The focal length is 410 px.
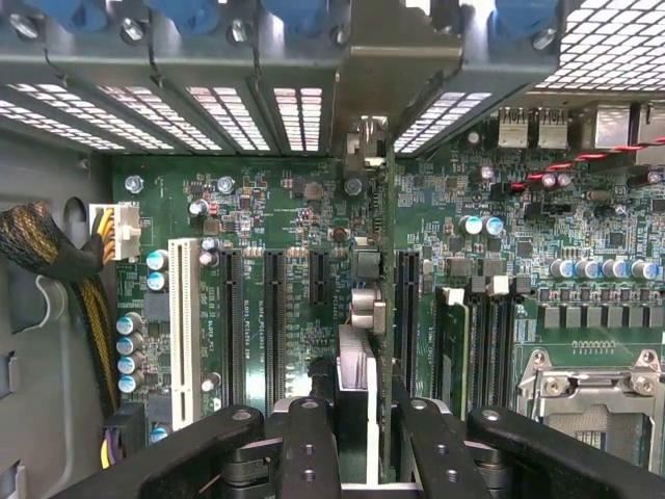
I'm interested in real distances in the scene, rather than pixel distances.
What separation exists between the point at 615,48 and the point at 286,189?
0.422ft

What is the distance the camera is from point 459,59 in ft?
0.272

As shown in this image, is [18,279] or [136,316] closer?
[18,279]

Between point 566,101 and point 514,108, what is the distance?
0.020 meters

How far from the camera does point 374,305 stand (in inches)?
5.11

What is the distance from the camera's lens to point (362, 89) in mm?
99

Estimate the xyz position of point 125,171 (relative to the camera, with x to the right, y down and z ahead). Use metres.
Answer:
(-0.094, -0.038, 0.185)

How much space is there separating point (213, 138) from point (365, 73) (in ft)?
0.262

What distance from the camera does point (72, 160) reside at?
6.44 inches

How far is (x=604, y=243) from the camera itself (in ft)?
0.640

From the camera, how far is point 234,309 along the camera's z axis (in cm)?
18.5

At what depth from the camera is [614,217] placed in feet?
0.637

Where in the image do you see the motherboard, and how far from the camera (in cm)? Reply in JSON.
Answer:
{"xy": [281, 203], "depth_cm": 18.8}

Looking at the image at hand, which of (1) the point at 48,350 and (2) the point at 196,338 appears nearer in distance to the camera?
(1) the point at 48,350

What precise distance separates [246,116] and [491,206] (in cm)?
12.5

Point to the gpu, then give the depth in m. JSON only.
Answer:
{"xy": [355, 358], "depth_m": 0.129}

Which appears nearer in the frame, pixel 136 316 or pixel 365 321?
pixel 365 321

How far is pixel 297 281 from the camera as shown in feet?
0.625

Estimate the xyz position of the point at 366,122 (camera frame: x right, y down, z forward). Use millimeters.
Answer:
(10, -39, 121)
